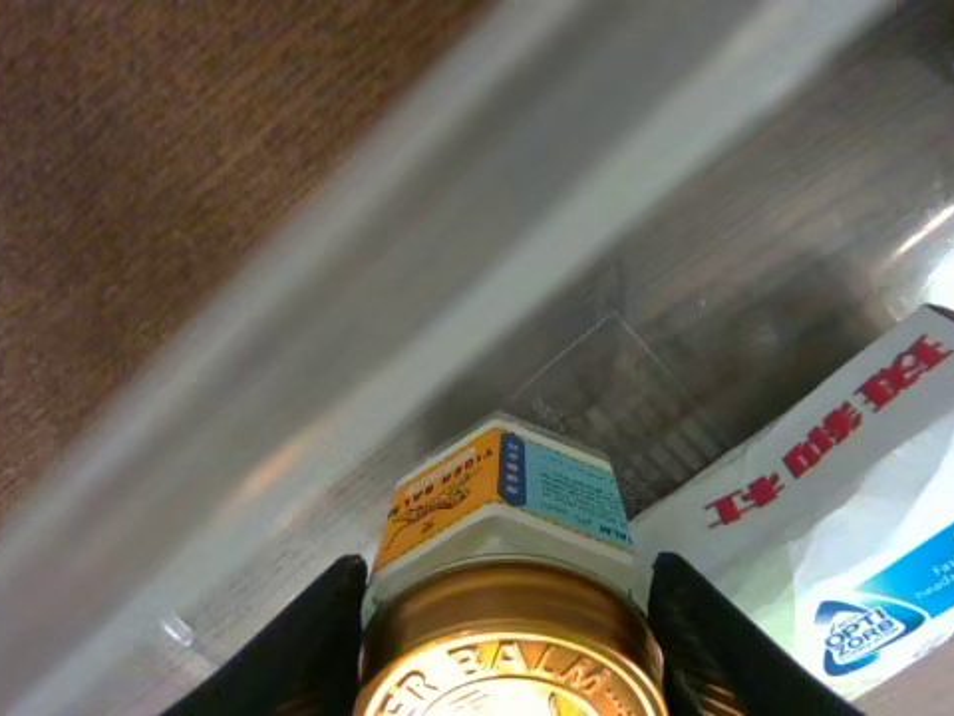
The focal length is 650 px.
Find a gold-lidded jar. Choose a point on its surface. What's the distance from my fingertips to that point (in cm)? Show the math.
Where the fingertips would meet: pixel (510, 588), depth ≈ 9.5 cm
Gold-lidded jar: pixel (511, 637), depth ≈ 7.0 cm
Forward = object depth - fingertip depth = 7.0 - 9.5 = -2.5 cm
Right of the fingertips ≈ 0.0 cm
Down from the fingertips ≈ -0.4 cm
Distance = sqrt(forward^2 + right^2 + down^2) = sqrt((-2.5)^2 + 0.0^2 + (-0.4)^2) = 2.5 cm
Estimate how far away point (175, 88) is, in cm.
10.5
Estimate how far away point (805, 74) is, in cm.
10.8
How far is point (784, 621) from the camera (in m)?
0.10
